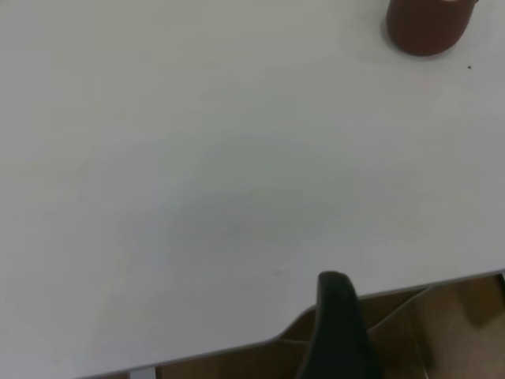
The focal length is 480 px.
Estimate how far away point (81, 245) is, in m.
0.48
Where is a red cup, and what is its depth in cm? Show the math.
Position in the image: (425, 28)
Edge pixels: (387, 28), (465, 28)
Size in pixels = 465 - 387 = 78 px
True size ≈ 8.8 cm
Distance from the camera = focal length × true size / size in pixels = 480 × 8.8 / 78 = 54.2 cm
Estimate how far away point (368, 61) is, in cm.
58.5
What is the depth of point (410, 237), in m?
0.49
